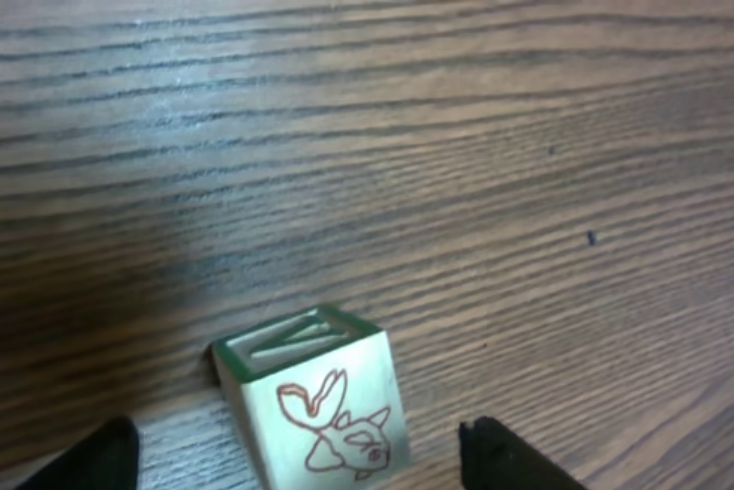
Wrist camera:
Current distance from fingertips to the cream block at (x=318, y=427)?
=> ~9 millimetres.
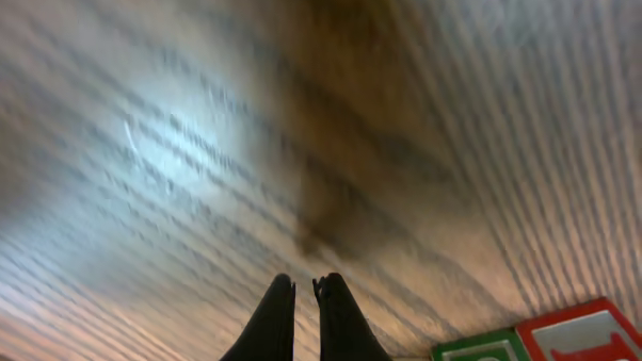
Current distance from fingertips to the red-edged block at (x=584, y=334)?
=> ~90 millimetres.
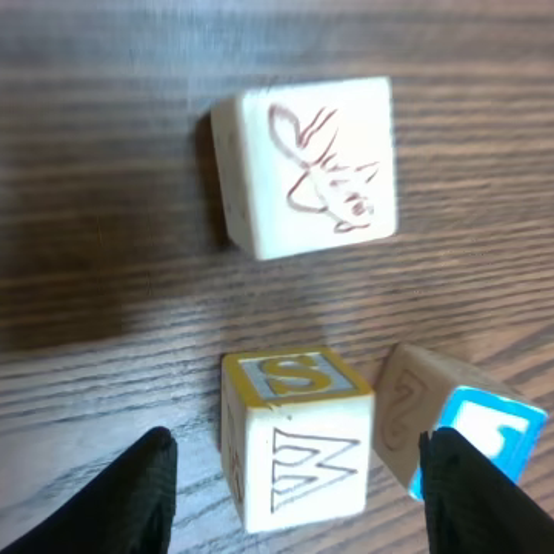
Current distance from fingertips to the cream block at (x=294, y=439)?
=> ~7 millimetres.
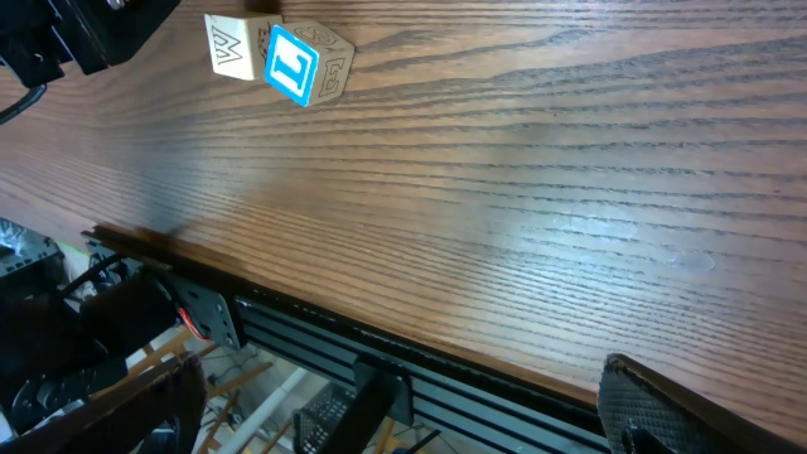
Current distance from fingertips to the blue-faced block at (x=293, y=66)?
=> ~164 millimetres.
